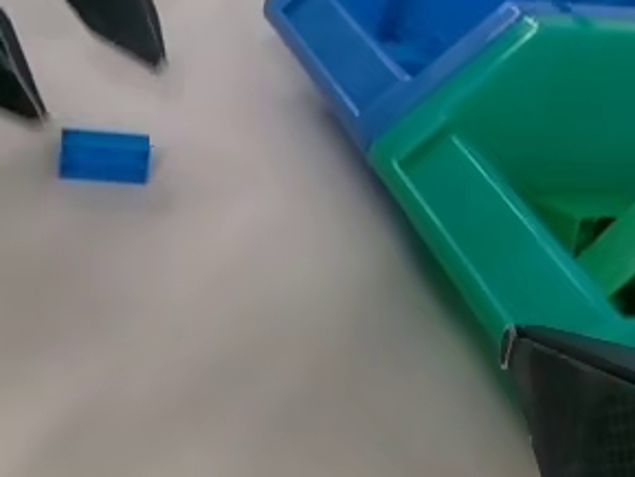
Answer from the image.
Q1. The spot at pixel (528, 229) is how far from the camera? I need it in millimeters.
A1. 248 millimeters.

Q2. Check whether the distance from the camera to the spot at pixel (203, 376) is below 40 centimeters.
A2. Yes.

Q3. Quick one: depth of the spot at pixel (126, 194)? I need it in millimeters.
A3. 293 millimeters.

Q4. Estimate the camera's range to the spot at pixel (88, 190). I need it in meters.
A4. 0.289 meters.

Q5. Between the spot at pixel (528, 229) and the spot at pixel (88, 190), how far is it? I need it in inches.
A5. 5.5 inches.

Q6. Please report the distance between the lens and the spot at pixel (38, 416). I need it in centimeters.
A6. 20.8 centimeters.

